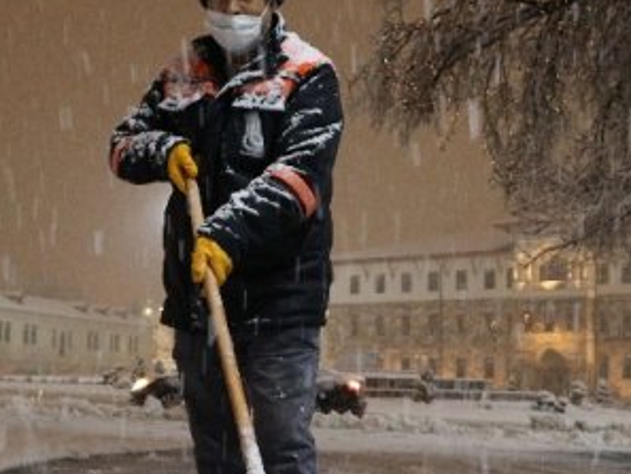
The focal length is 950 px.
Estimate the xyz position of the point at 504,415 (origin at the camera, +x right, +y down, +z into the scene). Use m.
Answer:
(4.83, 4.59, 24.40)

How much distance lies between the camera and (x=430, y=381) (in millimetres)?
39219

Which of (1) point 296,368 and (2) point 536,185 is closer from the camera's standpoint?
(1) point 296,368

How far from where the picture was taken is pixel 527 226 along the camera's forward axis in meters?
11.3

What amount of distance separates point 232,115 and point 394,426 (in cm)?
1399

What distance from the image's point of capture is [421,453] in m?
10.9

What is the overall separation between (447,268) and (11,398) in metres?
60.7

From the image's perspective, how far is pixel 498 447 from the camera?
42.5 ft

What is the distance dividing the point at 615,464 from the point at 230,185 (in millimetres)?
8584

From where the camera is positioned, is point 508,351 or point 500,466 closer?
point 500,466

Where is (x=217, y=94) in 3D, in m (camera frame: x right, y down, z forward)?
(-0.36, -0.52, 3.55)

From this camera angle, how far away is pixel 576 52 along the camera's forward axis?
9382mm

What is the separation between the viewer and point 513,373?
73376mm

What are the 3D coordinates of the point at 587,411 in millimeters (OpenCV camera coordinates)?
(9561, 6161, 33692)

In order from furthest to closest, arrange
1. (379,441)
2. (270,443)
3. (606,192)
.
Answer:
(379,441) → (606,192) → (270,443)

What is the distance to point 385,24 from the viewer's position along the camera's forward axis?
33.3 ft

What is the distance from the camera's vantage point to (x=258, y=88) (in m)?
3.46

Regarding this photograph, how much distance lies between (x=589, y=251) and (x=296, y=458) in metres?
7.46

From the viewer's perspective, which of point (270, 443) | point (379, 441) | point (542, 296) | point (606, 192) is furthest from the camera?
point (542, 296)

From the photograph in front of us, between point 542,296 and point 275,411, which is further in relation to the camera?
point 542,296

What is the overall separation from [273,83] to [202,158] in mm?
393

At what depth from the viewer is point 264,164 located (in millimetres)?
3502

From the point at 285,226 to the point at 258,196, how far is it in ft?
0.47
